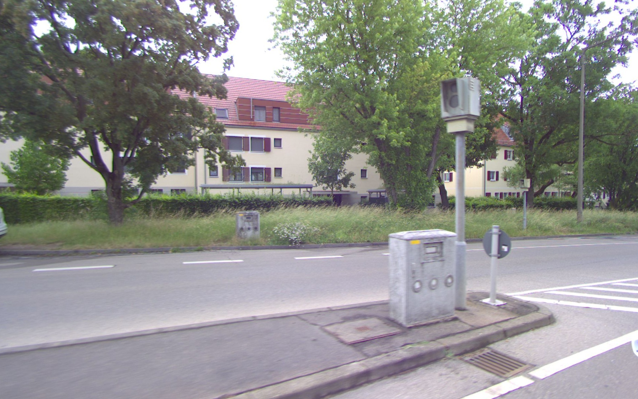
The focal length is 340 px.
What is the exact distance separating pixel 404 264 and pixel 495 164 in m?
50.0

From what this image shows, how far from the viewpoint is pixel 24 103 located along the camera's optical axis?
10484 mm

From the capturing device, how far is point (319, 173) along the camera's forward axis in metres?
28.6

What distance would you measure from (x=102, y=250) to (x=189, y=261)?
3.31 meters

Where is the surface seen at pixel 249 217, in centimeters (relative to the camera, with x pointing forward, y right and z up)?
(1187, -242, -62)

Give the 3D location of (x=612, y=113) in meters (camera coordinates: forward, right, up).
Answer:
(25.27, 21.72, 6.14)

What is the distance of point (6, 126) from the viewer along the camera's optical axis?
1275cm

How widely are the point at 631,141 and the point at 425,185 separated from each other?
25.9m

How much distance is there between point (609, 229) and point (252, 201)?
2297cm

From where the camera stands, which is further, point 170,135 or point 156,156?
point 156,156

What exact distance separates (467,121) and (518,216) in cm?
2036

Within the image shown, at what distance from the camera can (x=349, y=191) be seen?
34.6 m

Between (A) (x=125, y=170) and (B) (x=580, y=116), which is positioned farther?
(B) (x=580, y=116)

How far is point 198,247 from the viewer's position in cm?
1063

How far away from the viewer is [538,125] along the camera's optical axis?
25.8 m

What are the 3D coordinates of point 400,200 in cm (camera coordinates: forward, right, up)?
(1842, 439, -3)

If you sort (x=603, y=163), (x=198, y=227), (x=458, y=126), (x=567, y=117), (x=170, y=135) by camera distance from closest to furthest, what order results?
(x=458, y=126)
(x=198, y=227)
(x=170, y=135)
(x=567, y=117)
(x=603, y=163)

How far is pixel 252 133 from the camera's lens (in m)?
32.7

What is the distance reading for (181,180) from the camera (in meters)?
32.3

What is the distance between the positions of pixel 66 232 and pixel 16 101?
418cm

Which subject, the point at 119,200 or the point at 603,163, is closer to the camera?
the point at 119,200

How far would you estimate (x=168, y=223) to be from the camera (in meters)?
13.2

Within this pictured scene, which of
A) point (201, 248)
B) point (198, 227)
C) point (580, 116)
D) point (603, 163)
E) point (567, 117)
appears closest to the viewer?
point (201, 248)
